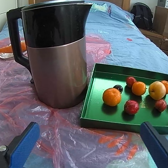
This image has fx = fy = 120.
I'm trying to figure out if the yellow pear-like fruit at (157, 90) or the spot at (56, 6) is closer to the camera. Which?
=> The spot at (56, 6)
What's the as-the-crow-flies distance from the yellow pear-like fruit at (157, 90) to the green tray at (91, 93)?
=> 0.183m
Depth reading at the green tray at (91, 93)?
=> 0.322m
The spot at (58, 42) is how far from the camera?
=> 0.195m
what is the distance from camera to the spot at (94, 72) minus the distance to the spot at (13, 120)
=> 0.144m
